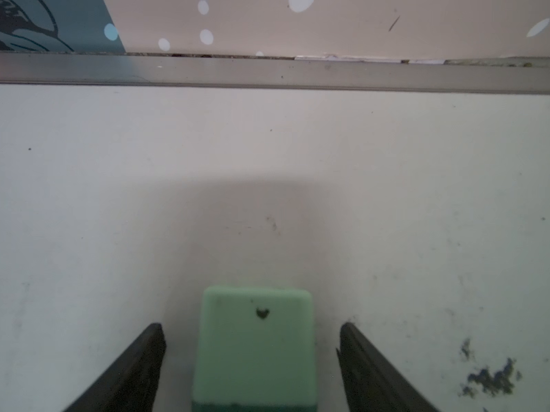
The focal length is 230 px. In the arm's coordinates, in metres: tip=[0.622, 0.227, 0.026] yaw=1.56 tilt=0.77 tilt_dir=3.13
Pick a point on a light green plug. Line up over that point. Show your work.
Light green plug: at (255, 349)
Spot straight below the gripper: (249, 334)
Error right in the image ≈ 0.002 m
Error up in the image ≈ 0.000 m
Image right, in the arm's axes = (cos(yaw), sin(yaw)) = (cos(1.56), sin(1.56)) = (0.011, 1.000)
Image up, in the arm's axes = (-sin(yaw), cos(yaw)) = (-1.000, 0.011)
Move = error right · image right + error up · image up = 0.002 · (0.011, 1.000) + 0.000 · (-1.000, 0.011) = (0.000, 0.002) m
New position = tip + move = (0.622, 0.227) + (0.000, 0.002) = (0.622, 0.229) m
Distance to move = √(0.000² + 0.002²) = 0.002 m
Already lined up (within 0.02 m)? 0.002 < 0.02, so yes
